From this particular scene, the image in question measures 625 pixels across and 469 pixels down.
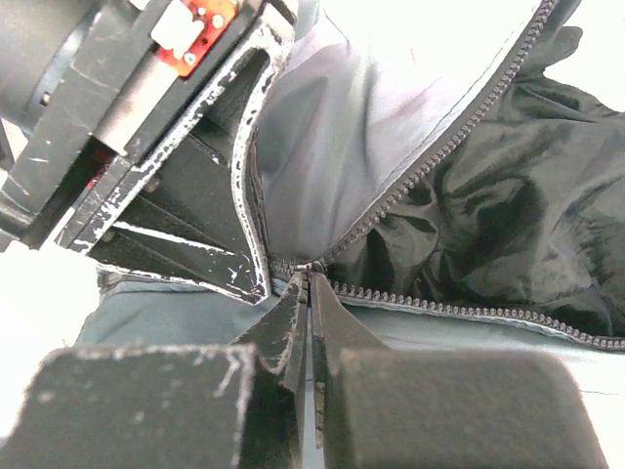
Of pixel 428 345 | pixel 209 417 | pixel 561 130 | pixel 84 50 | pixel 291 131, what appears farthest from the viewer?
pixel 561 130

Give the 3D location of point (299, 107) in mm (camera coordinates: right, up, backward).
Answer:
(-9, 78, -228)

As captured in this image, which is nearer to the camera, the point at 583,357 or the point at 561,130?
the point at 583,357

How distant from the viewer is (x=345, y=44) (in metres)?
0.237

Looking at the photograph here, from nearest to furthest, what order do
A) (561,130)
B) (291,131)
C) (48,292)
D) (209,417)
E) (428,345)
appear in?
(209,417) < (428,345) < (291,131) < (561,130) < (48,292)

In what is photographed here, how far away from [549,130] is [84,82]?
0.284 meters

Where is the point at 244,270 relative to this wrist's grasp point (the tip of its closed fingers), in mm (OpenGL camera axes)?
(-26, 4, -3)

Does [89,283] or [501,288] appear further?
[89,283]

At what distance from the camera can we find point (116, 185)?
105 millimetres

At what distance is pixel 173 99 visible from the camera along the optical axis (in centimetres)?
9.1

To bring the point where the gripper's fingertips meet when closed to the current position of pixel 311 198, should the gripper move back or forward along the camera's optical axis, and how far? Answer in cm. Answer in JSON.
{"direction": "forward", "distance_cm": 6.7}

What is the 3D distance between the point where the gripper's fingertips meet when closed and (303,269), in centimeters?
1.4

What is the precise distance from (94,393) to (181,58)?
76 millimetres

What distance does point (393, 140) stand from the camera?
219 millimetres

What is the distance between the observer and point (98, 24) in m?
0.076

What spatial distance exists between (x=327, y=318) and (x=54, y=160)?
0.263 feet

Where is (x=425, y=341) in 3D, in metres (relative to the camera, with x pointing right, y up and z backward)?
(0.060, -0.056, -0.205)

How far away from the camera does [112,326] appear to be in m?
0.184

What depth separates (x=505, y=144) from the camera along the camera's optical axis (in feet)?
0.853

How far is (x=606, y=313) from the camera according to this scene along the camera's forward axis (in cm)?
25.6

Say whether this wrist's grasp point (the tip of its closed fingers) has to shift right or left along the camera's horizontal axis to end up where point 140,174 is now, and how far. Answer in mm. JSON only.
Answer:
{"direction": "left", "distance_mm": 46}

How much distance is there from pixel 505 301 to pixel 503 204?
0.214ft

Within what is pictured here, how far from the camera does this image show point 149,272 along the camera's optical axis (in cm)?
14.4

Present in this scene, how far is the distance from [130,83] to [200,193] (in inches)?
1.68

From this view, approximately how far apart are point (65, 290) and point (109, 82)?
0.925 feet

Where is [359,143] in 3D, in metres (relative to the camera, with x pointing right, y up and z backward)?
(0.027, 0.056, -0.225)

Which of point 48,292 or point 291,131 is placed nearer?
point 291,131
